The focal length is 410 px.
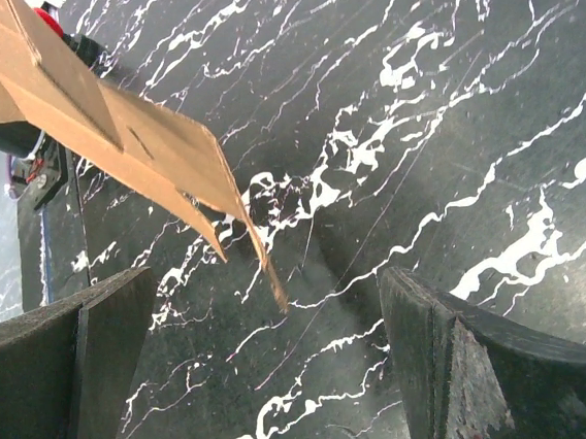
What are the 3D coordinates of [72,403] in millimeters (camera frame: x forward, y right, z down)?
(89, -50, 42)

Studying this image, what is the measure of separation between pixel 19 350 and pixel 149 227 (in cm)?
28.6

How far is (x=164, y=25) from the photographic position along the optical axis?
43.2 centimetres

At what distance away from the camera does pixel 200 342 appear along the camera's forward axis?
0.910 feet

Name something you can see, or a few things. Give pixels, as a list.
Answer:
- sheet (109, 124)

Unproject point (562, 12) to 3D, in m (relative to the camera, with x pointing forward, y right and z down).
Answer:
(0.203, 0.133, -0.102)

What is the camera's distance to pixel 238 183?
11.75 inches

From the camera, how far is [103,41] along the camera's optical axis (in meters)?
0.51

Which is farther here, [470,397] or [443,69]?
[443,69]

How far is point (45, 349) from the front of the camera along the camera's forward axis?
0.260ft

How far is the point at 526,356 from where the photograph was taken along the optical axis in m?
0.06

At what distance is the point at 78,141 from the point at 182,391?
0.19 meters

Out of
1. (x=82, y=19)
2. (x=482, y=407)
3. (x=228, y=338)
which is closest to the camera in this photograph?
(x=482, y=407)

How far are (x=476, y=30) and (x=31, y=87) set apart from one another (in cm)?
27.4

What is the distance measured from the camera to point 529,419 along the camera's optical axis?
0.207 ft

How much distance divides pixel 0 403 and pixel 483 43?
0.25m

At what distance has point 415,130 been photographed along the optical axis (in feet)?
0.75

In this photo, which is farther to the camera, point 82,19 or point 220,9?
point 82,19
